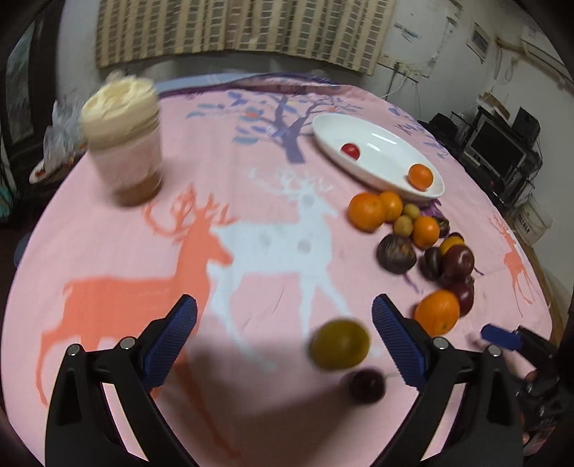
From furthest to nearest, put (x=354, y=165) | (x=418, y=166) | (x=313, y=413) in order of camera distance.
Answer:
1. (x=418, y=166)
2. (x=354, y=165)
3. (x=313, y=413)

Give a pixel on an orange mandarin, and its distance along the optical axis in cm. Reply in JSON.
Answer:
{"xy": [420, 176], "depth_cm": 29.6}

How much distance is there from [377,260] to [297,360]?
0.418 ft

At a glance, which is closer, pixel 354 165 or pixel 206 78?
pixel 354 165

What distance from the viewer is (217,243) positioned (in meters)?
0.185

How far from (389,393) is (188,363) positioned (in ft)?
0.492

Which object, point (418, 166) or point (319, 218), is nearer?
point (319, 218)

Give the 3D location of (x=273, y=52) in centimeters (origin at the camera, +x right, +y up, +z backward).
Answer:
(-4.9, 89.3, -79.9)

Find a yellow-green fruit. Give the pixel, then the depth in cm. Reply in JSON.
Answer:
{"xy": [339, 344], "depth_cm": 12.0}

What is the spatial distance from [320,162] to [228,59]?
974 mm

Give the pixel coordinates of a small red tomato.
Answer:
[350,151]

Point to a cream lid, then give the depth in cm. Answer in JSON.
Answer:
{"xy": [122, 133], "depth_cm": 13.0}

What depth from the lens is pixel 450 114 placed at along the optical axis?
42.13 inches

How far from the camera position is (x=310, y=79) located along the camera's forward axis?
0.523 meters

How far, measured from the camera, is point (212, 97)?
16.28 inches

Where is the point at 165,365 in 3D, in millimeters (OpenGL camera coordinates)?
(-48, -52, -69)

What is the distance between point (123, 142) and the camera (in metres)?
0.136

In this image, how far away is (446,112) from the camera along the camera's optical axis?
107.3 centimetres

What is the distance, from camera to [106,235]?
0.539ft

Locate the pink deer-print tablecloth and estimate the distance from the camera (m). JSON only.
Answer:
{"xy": [179, 259], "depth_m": 0.168}

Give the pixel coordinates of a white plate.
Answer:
[380,169]

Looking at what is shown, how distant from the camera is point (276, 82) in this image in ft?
1.610

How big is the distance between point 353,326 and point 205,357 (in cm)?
10.0
